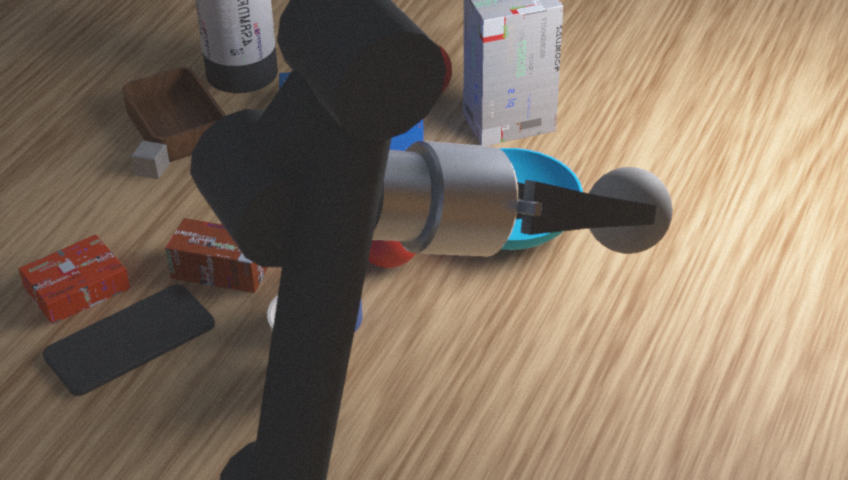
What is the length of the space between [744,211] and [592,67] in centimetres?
31.0

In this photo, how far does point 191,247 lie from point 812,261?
0.64 meters

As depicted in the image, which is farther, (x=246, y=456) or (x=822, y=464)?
(x=822, y=464)

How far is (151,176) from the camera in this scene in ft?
5.08

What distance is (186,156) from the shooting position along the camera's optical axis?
1.58 meters

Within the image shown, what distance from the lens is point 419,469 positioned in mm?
1232

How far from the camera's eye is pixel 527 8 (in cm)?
149.0

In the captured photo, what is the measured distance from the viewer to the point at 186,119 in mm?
1629

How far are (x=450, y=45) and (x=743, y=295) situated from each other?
0.54 metres

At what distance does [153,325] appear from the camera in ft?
4.47

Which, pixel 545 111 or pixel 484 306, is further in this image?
pixel 545 111

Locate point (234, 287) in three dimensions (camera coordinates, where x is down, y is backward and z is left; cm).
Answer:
(4.8, -140.8, 19.2)

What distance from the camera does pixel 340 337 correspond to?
943 millimetres

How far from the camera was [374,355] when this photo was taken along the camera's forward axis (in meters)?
1.34

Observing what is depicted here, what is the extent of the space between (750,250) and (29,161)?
805mm

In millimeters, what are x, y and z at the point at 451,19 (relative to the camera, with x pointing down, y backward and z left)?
(-284, -1789, -35)

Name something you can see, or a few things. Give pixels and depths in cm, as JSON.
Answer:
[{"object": "phone", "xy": [128, 339], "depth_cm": 134.9}, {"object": "box", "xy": [511, 67], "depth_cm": 152.4}]

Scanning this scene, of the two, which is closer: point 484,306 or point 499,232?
point 499,232
